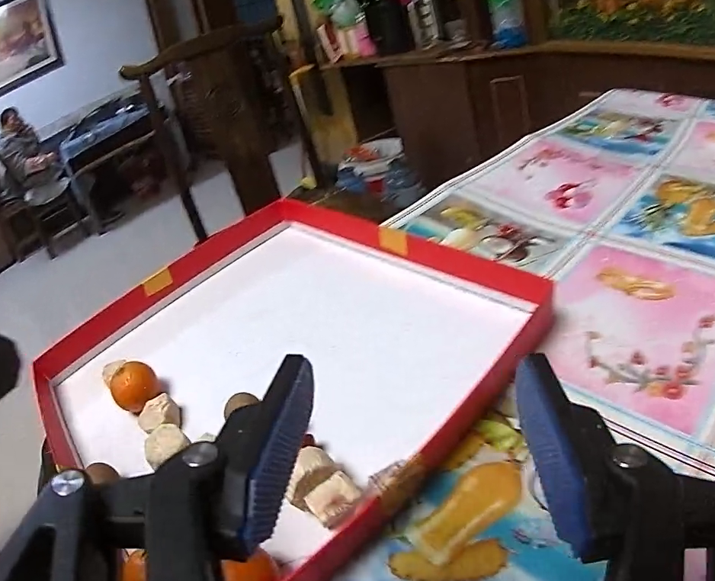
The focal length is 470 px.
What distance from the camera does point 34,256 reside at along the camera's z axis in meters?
3.36

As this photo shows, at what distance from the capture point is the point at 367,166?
1.83 metres

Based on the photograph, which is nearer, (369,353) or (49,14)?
(369,353)

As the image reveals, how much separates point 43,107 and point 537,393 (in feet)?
17.46

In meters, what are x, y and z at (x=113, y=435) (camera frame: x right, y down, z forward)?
(-0.152, 0.092, 0.254)

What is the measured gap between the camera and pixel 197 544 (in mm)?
59

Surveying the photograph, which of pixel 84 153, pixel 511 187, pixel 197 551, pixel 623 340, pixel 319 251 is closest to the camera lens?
pixel 197 551

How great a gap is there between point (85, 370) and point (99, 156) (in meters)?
3.53

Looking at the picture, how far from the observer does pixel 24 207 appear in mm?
3144

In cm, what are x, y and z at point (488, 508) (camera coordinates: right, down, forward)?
(5.3, 9.4, 17.9)

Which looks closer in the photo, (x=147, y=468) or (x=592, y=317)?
(x=147, y=468)

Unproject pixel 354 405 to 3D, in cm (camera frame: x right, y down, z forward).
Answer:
(-0.3, 6.0, 24.0)

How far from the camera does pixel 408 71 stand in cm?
153.7

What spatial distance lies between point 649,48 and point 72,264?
347.8cm

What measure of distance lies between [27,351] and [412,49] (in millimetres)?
2369

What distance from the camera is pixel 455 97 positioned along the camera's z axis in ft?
4.74

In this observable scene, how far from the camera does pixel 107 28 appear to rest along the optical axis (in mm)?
3903

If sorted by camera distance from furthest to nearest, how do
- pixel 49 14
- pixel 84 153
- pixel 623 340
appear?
1. pixel 49 14
2. pixel 84 153
3. pixel 623 340

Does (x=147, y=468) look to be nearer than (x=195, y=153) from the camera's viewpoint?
Yes

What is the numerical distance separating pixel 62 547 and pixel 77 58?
5358 millimetres

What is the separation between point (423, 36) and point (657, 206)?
159.6 centimetres

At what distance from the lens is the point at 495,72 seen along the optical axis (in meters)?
1.35

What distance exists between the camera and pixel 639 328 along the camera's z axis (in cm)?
23.1
